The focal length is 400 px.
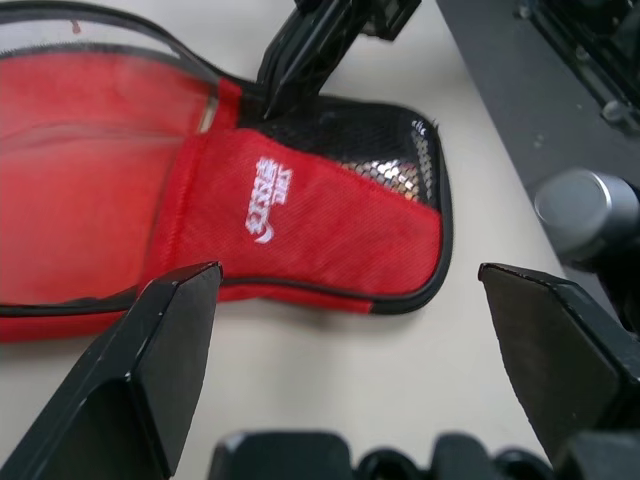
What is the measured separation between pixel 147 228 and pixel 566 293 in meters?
0.153

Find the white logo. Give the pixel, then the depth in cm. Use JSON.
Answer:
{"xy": [267, 199], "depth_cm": 17.1}

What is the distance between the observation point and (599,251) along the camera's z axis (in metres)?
0.334

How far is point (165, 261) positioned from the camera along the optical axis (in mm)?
157

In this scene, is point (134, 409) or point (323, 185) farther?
point (323, 185)

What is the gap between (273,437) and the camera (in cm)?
5.4

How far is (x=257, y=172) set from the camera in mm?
174

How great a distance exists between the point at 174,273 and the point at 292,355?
82 mm

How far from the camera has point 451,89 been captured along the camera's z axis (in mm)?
249

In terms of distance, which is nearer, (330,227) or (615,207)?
(330,227)

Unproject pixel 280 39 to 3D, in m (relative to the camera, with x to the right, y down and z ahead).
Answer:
(-0.020, -0.103, 0.199)

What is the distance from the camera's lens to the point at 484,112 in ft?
0.808

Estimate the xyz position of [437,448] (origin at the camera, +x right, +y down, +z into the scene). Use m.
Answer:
(0.018, 0.031, 0.059)

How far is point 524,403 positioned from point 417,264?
3.89 inches

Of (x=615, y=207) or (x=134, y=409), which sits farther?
(x=615, y=207)

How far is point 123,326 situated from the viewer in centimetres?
6.6

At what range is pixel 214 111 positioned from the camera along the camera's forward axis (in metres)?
0.209

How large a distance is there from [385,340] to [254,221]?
7.4 centimetres
